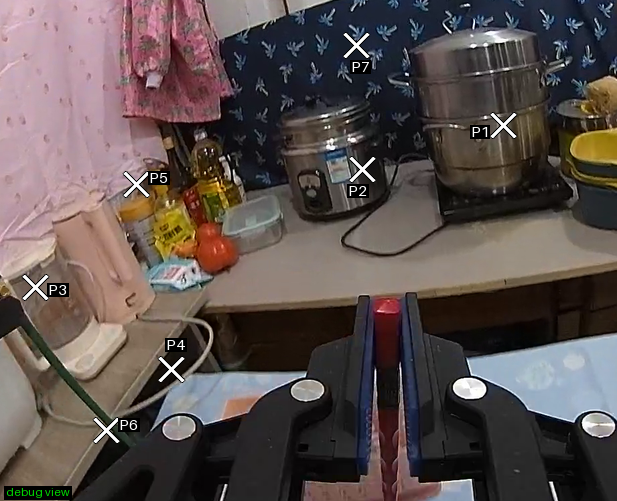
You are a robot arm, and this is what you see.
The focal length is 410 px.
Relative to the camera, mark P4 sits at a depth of 811 millimeters.
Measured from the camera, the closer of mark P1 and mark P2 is mark P1.
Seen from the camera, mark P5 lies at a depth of 1184 millimeters.
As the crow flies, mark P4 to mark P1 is 819 millimeters.
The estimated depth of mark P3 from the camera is 617 millimeters.
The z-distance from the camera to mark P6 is 531 millimeters.
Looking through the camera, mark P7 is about 1038 millimeters away.
